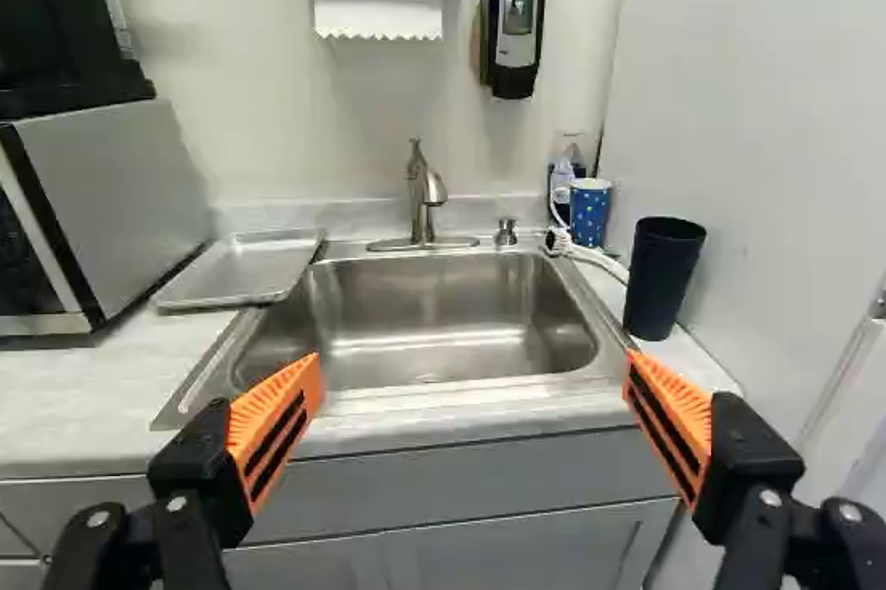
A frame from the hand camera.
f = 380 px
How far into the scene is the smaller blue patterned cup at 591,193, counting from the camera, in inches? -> 31.6 inches
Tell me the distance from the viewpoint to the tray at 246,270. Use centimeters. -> 77.7 centimeters
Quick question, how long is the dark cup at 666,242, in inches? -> 7.2 inches
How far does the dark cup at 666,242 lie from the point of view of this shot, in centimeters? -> 49.5 centimeters
